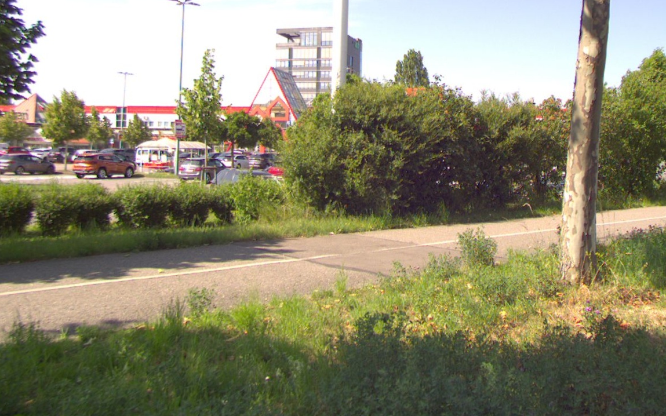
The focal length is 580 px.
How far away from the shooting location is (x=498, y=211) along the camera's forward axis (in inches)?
596

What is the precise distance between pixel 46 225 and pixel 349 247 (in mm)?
7907

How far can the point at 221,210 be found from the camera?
16.0m

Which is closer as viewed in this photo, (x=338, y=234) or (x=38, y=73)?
(x=38, y=73)

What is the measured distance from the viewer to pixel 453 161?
44.7ft

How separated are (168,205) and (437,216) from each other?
6834 mm

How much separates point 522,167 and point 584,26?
1086cm

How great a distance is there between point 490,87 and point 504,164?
2168 millimetres

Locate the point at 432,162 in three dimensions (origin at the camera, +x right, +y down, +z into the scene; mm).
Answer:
(2483, -1095, 14179)

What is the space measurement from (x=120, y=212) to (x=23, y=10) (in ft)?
17.8

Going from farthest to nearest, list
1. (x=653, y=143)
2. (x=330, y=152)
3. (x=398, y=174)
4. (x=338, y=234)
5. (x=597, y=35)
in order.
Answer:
(x=653, y=143) → (x=398, y=174) → (x=330, y=152) → (x=338, y=234) → (x=597, y=35)

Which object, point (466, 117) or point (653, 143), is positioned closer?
point (466, 117)

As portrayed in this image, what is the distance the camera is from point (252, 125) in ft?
130

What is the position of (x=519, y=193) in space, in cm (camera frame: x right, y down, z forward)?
(510, -37, 1543)

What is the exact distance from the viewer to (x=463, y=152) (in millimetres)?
13782

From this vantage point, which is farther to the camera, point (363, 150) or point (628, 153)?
point (628, 153)

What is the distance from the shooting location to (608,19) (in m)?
5.06

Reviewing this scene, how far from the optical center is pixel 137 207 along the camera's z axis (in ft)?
48.0

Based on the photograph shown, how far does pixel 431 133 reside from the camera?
13.1 meters

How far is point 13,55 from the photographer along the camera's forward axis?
9.06 metres

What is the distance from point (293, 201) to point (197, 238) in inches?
129

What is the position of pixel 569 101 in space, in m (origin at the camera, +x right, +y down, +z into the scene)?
(8.04, -3.47, 18.78)

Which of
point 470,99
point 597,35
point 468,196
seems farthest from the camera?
point 468,196
